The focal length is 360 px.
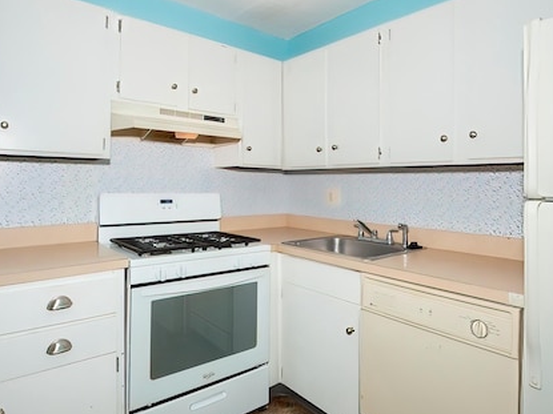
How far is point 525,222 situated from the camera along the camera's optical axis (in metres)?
1.15

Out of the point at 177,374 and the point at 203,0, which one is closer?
the point at 177,374

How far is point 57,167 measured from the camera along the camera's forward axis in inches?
79.8

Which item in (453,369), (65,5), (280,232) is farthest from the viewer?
(280,232)

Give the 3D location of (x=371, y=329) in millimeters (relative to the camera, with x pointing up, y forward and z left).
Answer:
(-565, 1713, -437)

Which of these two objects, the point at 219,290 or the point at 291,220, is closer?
the point at 219,290

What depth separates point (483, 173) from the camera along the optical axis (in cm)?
193

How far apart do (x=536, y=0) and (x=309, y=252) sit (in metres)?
1.50

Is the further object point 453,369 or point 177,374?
point 177,374

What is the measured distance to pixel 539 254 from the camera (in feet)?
3.70

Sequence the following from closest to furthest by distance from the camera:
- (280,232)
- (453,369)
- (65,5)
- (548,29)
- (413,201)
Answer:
(548,29)
(453,369)
(65,5)
(413,201)
(280,232)

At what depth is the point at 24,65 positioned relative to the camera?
5.47 feet

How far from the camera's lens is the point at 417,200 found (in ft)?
7.31

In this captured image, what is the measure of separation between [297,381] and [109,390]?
3.32 feet

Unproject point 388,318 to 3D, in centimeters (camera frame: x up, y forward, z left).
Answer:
(-49, 164, -50)

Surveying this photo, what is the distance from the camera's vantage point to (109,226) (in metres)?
2.15

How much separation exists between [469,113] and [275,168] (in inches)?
54.2

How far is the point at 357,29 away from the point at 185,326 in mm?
2187

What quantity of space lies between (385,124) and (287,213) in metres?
1.33

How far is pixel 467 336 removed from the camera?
1.37m

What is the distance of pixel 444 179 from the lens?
2107 mm

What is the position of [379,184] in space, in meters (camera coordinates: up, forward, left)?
(0.16, 2.44, -0.68)

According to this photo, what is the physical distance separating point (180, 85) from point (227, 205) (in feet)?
3.08
